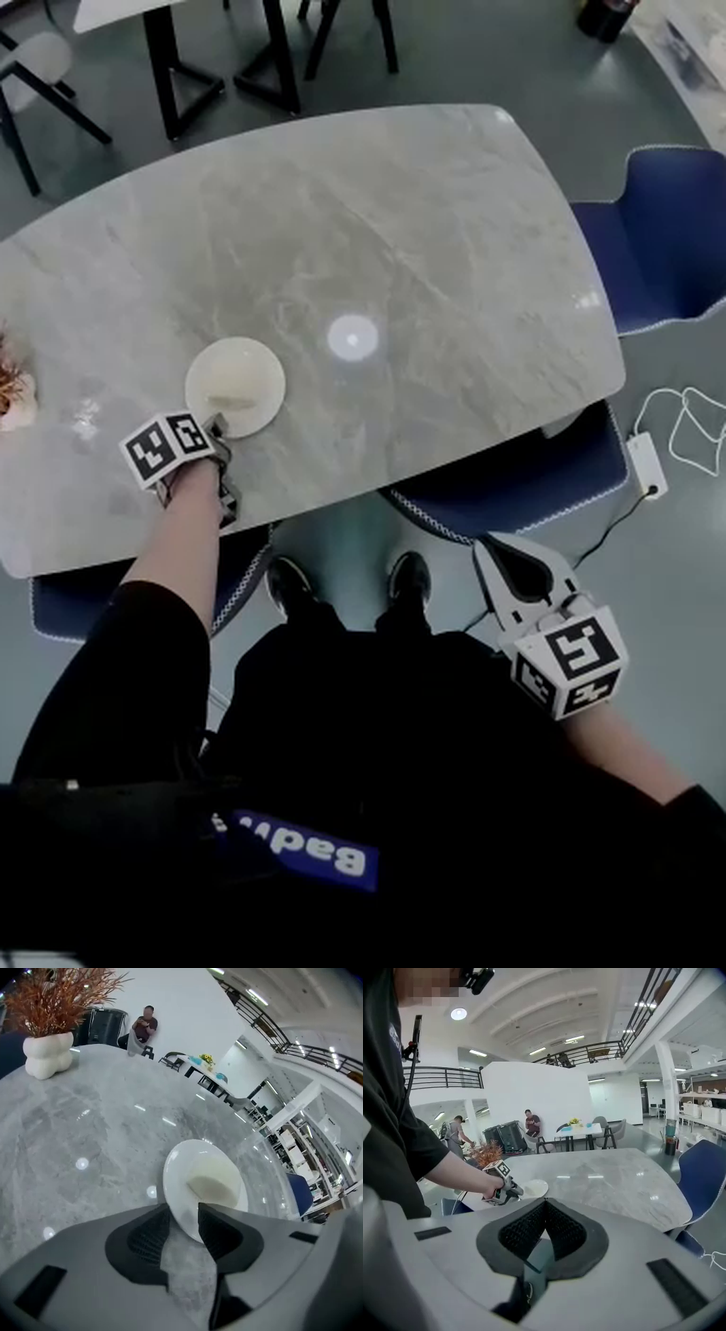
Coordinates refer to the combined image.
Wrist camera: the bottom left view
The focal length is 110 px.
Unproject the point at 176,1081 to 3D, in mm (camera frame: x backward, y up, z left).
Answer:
(-336, 239, 19)

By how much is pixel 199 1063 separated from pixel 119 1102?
130.8 cm

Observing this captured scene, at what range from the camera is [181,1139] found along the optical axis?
0.570 ft

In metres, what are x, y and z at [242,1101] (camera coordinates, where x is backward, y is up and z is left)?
(-1.375, 0.712, -0.891)

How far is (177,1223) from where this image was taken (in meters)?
0.098

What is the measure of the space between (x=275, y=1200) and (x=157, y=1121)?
36.5cm

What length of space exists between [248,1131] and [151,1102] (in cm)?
42.1

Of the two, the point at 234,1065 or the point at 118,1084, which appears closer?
the point at 118,1084

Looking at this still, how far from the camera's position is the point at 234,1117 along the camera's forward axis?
0.431 m

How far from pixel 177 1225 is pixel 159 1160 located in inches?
3.02

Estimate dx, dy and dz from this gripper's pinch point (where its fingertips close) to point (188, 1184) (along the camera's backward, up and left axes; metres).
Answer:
(-0.019, 0.012, 0.002)

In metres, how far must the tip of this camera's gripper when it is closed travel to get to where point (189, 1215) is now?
0.018

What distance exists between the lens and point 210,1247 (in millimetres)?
76

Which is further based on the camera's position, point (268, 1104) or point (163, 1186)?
point (268, 1104)

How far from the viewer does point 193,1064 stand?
849 mm

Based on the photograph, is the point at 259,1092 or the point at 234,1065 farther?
the point at 259,1092

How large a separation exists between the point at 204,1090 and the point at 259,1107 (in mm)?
6697

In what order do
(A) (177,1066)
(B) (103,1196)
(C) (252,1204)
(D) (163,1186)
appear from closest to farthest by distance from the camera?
(B) (103,1196)
(D) (163,1186)
(C) (252,1204)
(A) (177,1066)

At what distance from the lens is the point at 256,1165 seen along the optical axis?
270 mm

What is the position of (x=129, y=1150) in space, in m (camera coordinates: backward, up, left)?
(-0.119, -0.001, 0.061)

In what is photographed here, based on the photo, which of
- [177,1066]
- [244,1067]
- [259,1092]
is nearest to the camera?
[177,1066]

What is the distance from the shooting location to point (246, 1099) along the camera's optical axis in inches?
53.79

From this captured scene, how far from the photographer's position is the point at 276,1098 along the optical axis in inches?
174.60

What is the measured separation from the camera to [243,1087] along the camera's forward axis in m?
4.385

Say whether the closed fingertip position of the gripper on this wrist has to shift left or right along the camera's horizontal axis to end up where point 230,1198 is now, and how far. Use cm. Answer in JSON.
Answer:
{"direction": "right", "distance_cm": 5.6}

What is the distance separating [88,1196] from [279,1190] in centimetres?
47.7

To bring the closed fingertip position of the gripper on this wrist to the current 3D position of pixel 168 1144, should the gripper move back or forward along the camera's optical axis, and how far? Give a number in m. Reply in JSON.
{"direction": "forward", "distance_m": 0.045}
